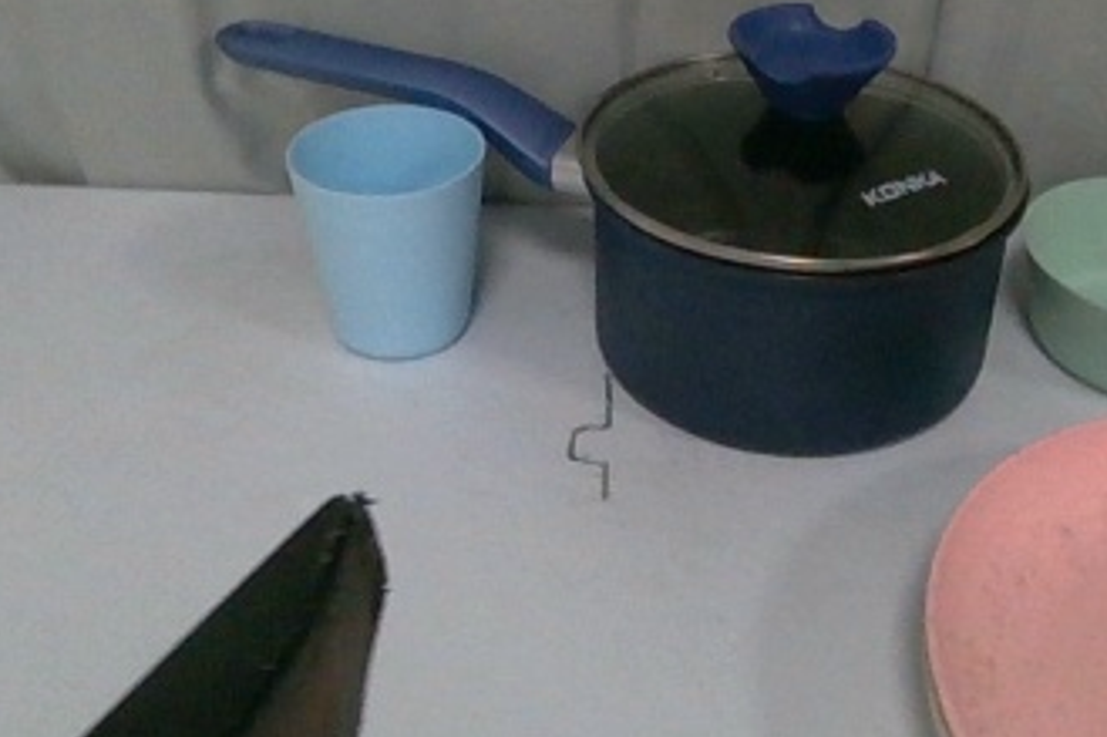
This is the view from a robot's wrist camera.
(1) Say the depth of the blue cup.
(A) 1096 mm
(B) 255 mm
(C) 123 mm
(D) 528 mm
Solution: D
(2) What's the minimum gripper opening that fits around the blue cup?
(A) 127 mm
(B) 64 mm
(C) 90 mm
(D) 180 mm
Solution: B
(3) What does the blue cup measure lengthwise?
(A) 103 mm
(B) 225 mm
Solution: A
